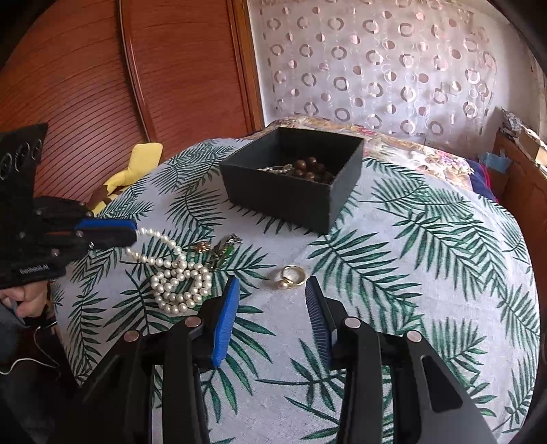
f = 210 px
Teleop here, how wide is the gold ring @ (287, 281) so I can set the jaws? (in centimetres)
2.0 centimetres.

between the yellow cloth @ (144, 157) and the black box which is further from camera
The yellow cloth.

